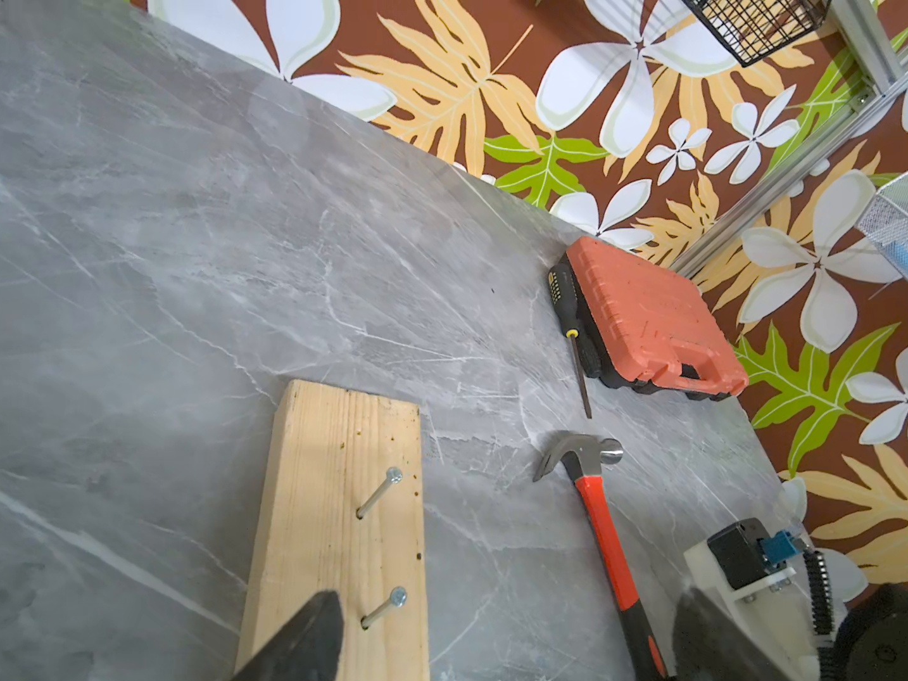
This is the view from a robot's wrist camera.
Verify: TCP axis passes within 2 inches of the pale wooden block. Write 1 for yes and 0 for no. 0
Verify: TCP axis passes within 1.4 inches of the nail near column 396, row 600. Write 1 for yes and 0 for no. 0
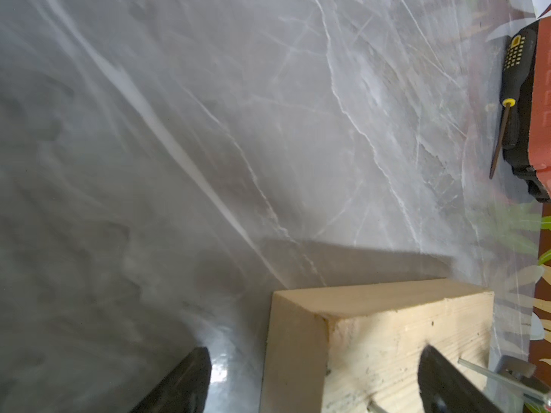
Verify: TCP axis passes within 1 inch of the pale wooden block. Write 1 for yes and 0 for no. 1
